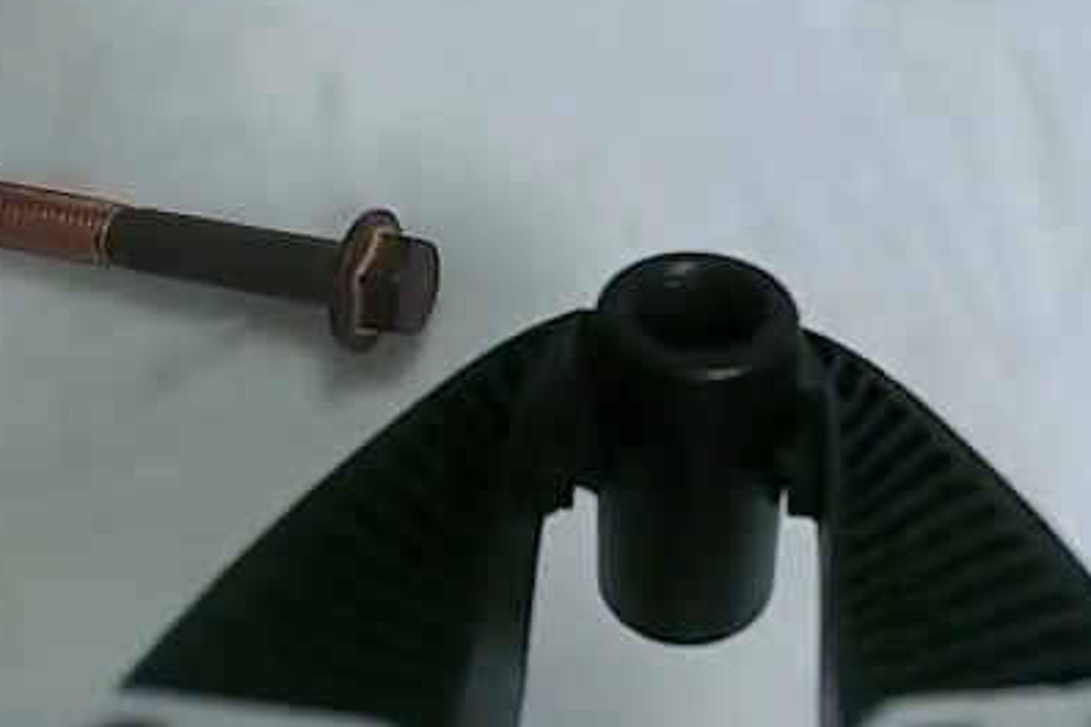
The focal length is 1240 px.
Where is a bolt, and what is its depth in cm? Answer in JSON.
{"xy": [373, 276], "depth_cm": 17.0}
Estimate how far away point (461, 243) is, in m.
0.186
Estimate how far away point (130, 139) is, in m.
0.191
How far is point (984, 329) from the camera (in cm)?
18.0
